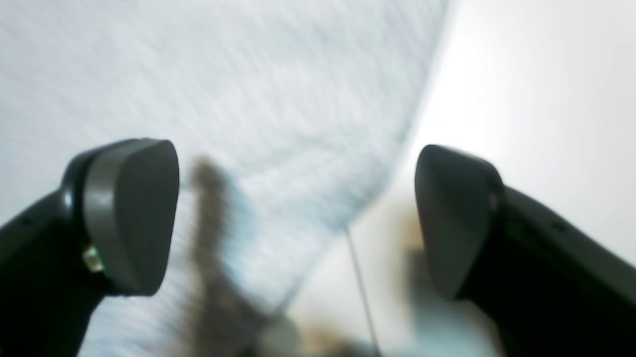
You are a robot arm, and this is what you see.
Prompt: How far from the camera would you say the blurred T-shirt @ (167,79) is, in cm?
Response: The depth is 13.4 centimetres.

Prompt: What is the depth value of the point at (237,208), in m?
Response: Estimated at 0.130 metres.

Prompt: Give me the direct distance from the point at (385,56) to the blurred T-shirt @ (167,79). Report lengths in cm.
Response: Straight line: 7.9 centimetres.

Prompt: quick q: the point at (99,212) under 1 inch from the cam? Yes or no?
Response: No

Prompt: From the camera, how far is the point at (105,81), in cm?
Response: Depth: 14.2 centimetres.

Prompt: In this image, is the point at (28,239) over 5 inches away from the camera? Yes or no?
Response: No

